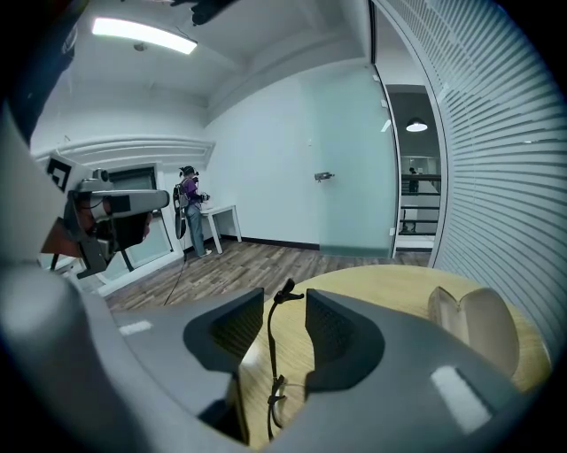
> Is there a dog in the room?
No, there is no dog visible in the room.
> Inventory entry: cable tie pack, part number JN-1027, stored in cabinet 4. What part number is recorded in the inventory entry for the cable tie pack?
JN-1027
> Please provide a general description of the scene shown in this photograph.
The photograph shows an indoor room with white walls and wood-look flooring, seen through a wide-angle lens with gripper jaws in the foreground. A rounded table with a light wooden top stands near the camera, and a person is standing in the background. A frosted glass door and horizontal blinds are also visible.
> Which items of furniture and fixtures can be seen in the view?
Tables, a glass door, blinds and ceiling lights
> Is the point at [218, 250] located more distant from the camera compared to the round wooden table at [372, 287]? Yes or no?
Yes
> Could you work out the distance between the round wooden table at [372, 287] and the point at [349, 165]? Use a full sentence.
As the crow flies, the round wooden table at [372, 287] to the point at [349, 165] is 1.42 m.
